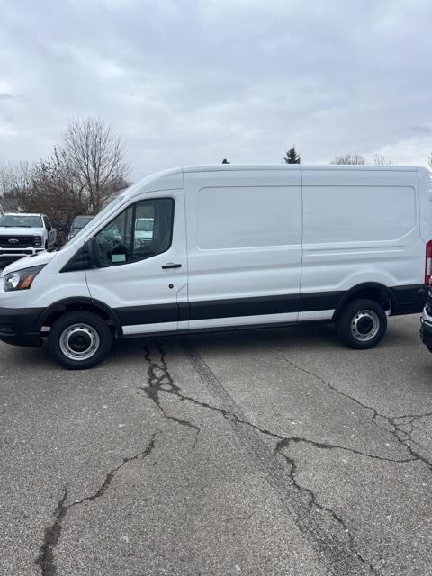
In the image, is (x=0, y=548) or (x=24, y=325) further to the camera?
(x=24, y=325)

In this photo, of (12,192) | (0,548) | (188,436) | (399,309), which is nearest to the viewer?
(0,548)

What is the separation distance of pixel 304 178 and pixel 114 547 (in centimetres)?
476

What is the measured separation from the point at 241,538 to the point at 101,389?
2.71 meters

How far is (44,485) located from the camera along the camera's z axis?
10.6 feet

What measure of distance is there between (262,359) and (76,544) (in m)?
3.68

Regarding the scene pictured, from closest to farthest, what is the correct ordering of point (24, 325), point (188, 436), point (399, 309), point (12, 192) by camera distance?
point (188, 436), point (24, 325), point (399, 309), point (12, 192)

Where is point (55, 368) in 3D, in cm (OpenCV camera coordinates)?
(-195, 98, 566)

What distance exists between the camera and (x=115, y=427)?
409 centimetres

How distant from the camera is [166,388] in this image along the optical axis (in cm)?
503

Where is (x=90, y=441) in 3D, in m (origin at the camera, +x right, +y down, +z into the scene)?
(-1.04, 1.27, 3.85)

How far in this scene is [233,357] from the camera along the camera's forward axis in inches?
239

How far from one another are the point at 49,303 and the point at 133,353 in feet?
4.55

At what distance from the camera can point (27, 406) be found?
14.9ft

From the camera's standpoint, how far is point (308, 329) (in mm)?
7523

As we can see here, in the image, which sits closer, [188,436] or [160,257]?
[188,436]

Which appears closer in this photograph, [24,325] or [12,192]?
[24,325]

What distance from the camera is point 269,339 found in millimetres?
6914

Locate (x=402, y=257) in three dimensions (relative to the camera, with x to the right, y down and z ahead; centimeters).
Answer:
(256, -41, 639)

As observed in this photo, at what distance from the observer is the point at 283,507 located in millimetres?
2986

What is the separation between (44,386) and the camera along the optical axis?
5078 mm

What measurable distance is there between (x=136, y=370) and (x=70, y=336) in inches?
34.6

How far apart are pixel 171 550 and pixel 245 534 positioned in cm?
44
